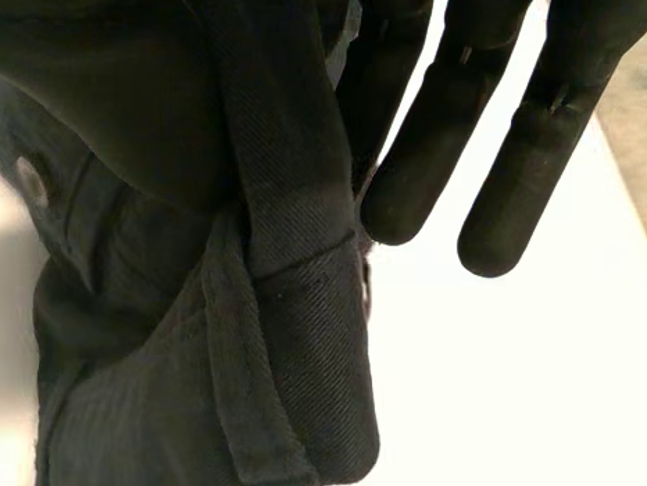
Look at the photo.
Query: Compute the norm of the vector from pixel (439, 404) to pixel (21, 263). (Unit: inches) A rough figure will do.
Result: 11 inches.
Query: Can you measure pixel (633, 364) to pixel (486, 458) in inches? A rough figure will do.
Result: 11 inches.
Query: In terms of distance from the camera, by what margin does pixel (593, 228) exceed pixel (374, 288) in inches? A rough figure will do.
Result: 9 inches.
